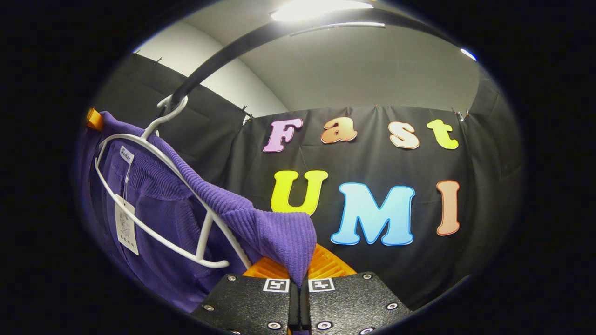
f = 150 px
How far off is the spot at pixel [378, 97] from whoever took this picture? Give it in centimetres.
210.2
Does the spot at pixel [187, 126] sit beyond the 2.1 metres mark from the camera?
No
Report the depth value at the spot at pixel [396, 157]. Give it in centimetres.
67.8
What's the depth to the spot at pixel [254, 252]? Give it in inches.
4.0
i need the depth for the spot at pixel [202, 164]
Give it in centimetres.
99.0
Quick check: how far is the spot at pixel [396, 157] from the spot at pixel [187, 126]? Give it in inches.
57.4
